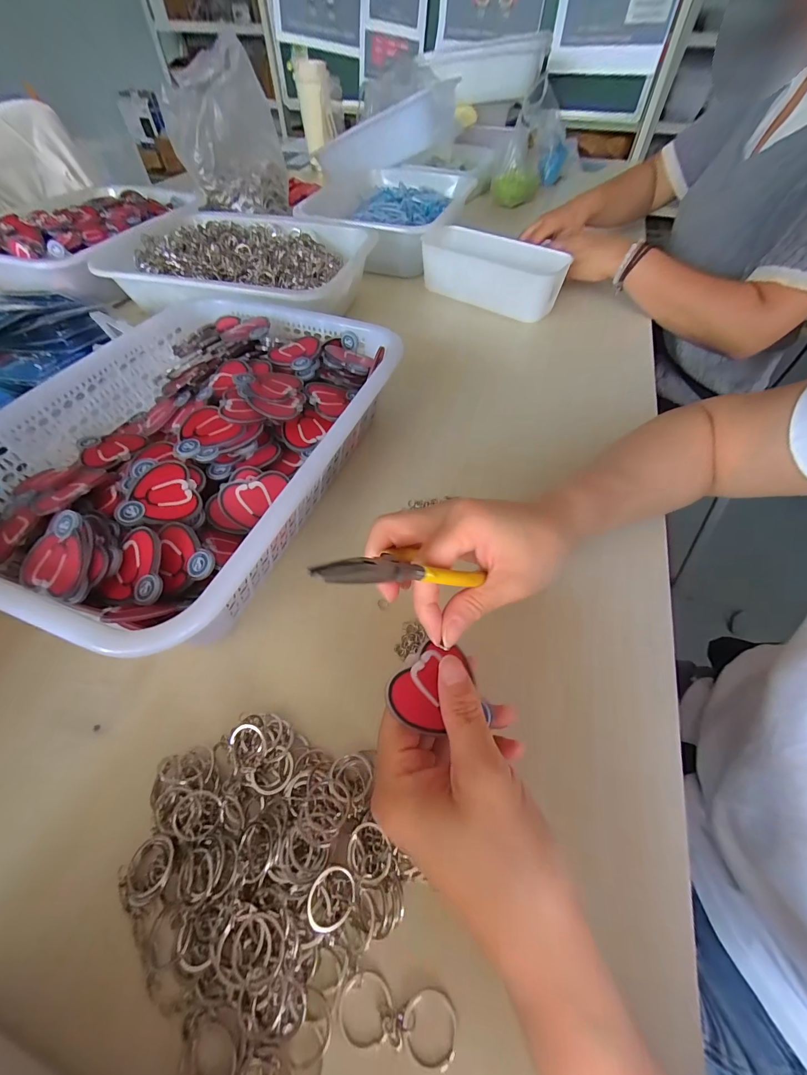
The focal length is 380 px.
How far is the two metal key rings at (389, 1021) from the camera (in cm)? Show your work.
Edge pixels: (337, 1003), (456, 1035)
Real size ≈ 5.6 cm
Apparent size = √((456 − 337)² + (1035 − 1003)²) = 123 px
Distance = focal length × real size / apparent size = 380 × 5.6 / 123 = 17.3 cm
